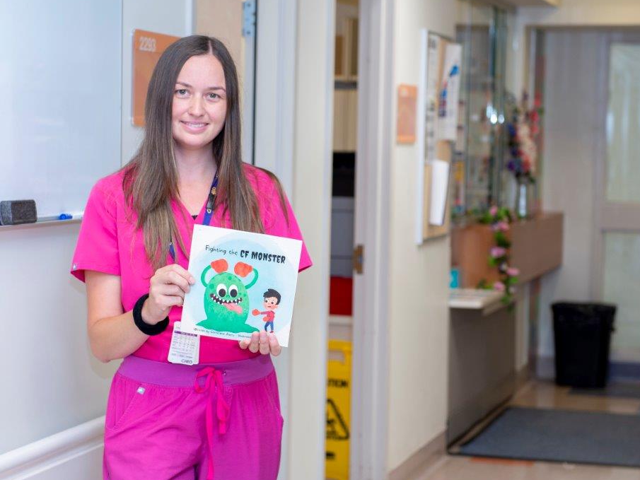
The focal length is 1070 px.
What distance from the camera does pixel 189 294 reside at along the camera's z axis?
2.00m

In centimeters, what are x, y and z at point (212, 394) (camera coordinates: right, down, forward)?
(-21, 30, 210)

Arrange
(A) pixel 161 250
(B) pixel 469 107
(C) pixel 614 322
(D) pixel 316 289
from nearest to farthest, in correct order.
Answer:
(A) pixel 161 250, (D) pixel 316 289, (B) pixel 469 107, (C) pixel 614 322

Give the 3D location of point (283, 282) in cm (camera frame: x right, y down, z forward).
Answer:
(-7, 8, 207)

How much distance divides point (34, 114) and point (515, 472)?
3618 millimetres

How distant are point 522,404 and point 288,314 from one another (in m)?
4.92

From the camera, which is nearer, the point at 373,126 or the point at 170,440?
the point at 170,440

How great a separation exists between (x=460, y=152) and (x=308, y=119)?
208 cm

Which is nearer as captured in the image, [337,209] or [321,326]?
[321,326]

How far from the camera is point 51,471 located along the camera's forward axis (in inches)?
93.2

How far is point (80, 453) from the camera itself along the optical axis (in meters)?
2.48

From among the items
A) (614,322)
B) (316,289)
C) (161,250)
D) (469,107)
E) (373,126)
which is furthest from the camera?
(614,322)

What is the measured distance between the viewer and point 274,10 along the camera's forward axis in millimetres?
3422

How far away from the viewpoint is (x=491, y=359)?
6.41 meters

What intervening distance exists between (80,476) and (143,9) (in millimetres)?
1159

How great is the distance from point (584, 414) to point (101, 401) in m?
4.46

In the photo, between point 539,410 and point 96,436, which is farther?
point 539,410

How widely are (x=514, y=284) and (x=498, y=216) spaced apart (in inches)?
15.2

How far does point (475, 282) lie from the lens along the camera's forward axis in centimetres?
588

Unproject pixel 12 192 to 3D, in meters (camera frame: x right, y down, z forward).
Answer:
(-0.65, -0.10, 2.25)

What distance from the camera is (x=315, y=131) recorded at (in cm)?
380

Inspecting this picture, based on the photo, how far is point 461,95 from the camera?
571cm
